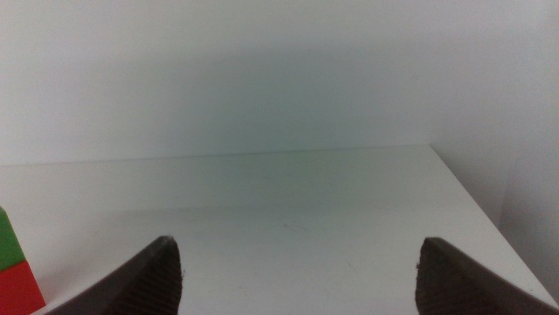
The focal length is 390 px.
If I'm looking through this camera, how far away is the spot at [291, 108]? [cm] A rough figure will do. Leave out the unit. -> 64
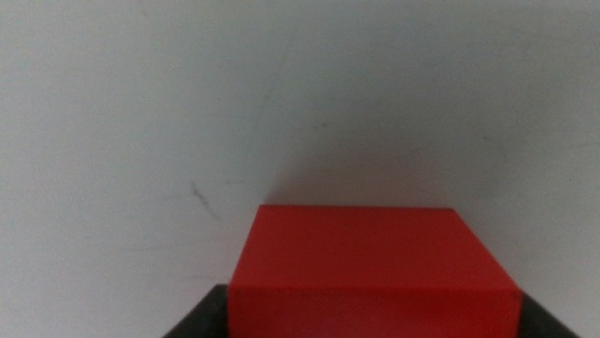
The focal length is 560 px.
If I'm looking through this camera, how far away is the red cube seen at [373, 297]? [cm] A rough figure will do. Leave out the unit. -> 9
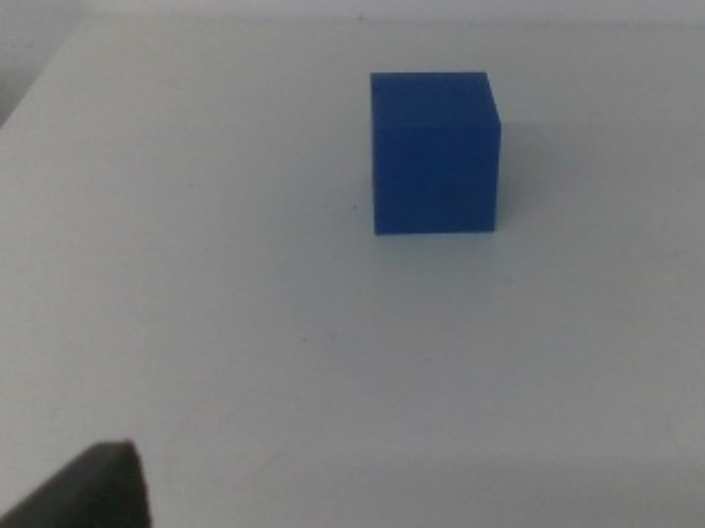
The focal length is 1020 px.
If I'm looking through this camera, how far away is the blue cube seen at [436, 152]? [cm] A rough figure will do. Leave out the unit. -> 41
